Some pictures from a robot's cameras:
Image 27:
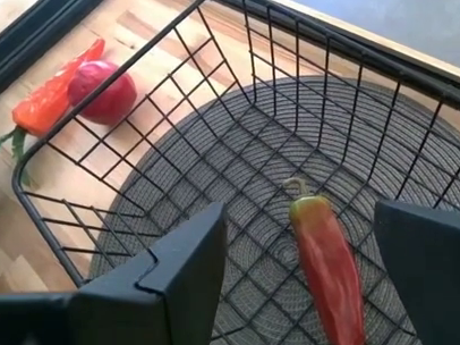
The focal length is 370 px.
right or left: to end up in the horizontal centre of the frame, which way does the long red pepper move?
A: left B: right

A

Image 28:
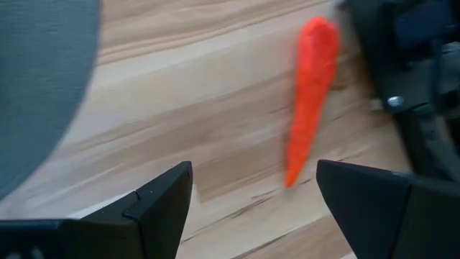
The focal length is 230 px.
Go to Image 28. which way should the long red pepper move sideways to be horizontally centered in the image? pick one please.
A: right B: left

B

